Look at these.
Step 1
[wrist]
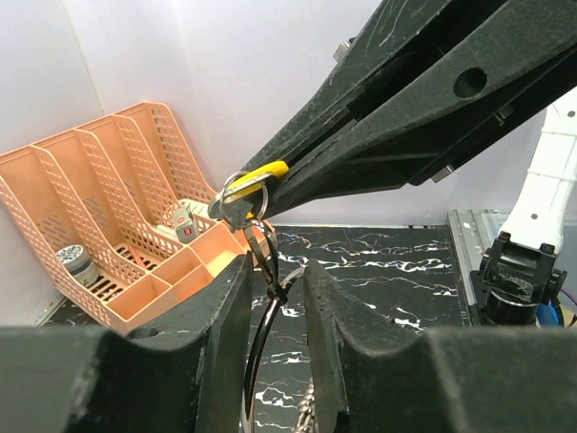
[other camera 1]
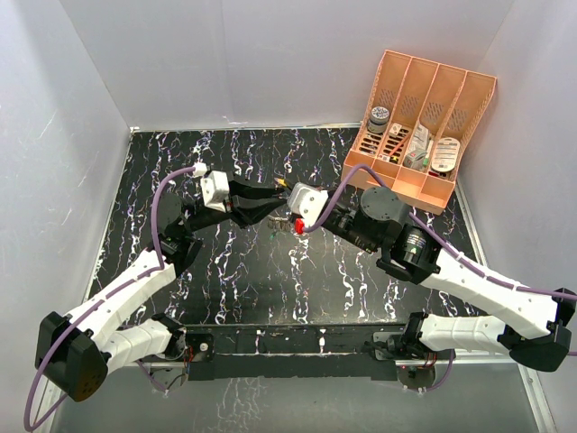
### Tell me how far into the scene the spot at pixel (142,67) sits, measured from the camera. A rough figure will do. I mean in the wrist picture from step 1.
About 742 mm

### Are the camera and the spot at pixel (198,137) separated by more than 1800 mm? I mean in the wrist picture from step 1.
No

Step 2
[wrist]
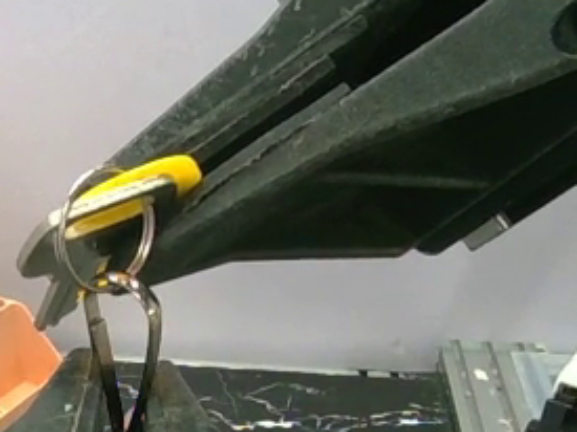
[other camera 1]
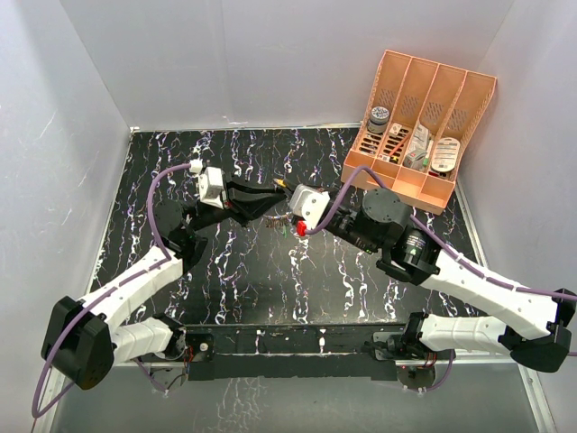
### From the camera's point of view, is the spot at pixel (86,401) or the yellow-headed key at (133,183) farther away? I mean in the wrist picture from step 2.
The yellow-headed key at (133,183)

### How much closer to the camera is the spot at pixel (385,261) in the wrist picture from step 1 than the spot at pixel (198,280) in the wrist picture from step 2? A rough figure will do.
123 mm

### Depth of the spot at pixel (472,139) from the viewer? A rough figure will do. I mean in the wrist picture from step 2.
About 143 mm

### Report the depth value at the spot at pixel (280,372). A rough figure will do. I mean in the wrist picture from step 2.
About 784 mm

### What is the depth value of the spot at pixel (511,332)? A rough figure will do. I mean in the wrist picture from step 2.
About 832 mm

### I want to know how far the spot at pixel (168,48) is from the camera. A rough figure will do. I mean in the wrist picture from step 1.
About 708 mm

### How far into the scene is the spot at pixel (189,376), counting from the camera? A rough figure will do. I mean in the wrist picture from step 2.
About 767 mm

